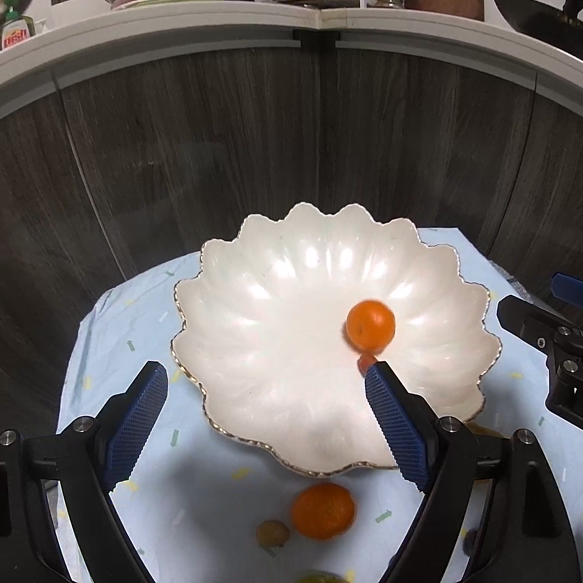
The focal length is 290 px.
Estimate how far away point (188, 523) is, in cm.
16.1
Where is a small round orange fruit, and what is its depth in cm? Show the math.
Pixel: (370, 325)
Endpoints: (370, 299), (370, 352)
Size in pixels = 352 - 299 = 53 px
Physical size ≈ 4.6 cm
Depth = focal length * physical size / size in pixels = 290 * 4.6 / 53 = 25.2 cm
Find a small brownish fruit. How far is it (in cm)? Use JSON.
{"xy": [272, 532], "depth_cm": 14.6}
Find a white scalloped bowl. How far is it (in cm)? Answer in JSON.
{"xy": [270, 296], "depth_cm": 31.0}
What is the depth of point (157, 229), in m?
0.404
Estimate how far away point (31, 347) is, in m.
0.326
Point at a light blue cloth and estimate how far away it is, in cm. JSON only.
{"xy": [117, 334], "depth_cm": 28.9}
